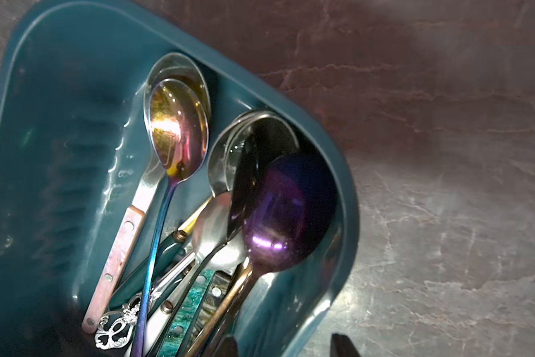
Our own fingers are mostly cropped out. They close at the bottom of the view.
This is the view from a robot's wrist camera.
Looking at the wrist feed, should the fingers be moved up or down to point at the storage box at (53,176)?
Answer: up
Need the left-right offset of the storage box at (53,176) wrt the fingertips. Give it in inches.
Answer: left: 5
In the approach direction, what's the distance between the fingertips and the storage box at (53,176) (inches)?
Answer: 3
